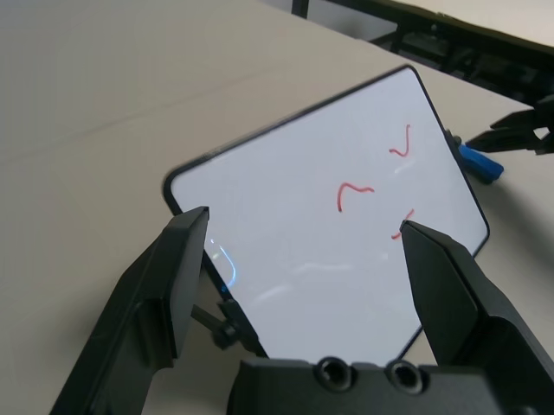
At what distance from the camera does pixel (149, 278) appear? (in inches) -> 3.3
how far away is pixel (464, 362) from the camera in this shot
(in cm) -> 8.6
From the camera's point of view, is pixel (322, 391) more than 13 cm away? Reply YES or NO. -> NO
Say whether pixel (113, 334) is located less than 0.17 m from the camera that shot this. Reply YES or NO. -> YES
